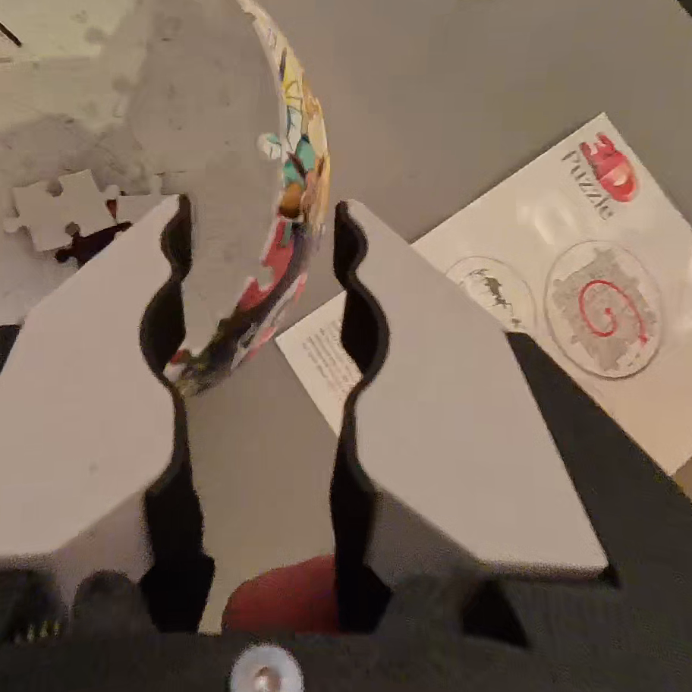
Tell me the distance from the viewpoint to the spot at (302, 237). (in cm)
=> Roughly 13.6 cm.
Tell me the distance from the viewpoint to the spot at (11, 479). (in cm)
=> Roughly 6.8 cm.
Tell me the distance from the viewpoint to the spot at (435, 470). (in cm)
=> Roughly 7.7 cm.
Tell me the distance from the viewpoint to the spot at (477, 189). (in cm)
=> Roughly 28.8 cm.
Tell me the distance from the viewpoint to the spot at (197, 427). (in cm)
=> Roughly 23.2 cm.
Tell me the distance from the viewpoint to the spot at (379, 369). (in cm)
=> Roughly 8.9 cm.
